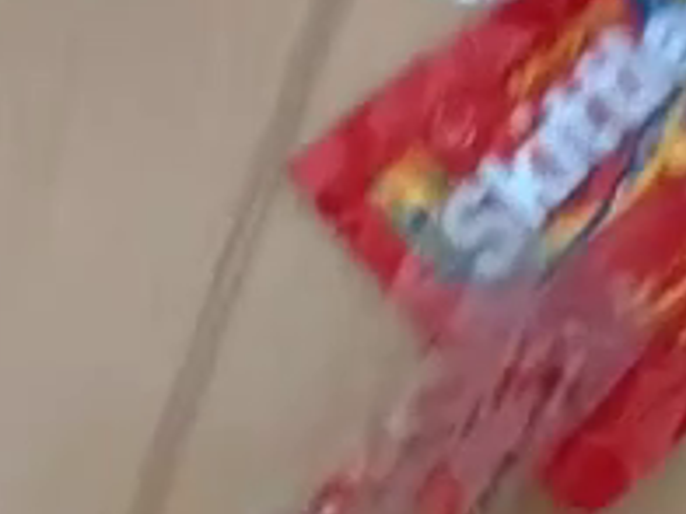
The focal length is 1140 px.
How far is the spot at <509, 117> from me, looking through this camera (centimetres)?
18.0
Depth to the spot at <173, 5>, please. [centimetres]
19.1
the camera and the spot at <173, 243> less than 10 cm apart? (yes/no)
No.
